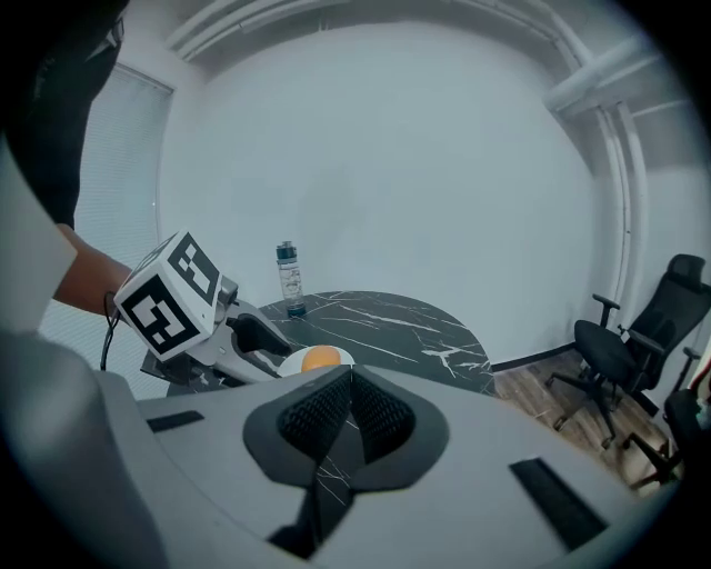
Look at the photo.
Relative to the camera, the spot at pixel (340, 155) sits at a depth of 739 millimeters.
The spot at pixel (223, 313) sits 140 millimeters from the camera.
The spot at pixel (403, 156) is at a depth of 710 millimeters.
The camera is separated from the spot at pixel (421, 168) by 717 millimeters.
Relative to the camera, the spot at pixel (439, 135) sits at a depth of 652 millimeters.
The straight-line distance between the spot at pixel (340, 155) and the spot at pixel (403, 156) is 322 millimeters.
